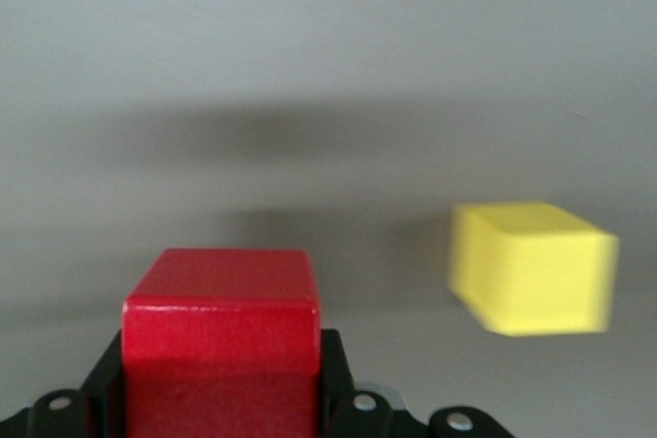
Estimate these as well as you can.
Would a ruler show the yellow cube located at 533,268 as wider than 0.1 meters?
No.
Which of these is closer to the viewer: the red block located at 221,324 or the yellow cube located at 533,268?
The red block.
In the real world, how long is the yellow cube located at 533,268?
Around 0.095 meters.
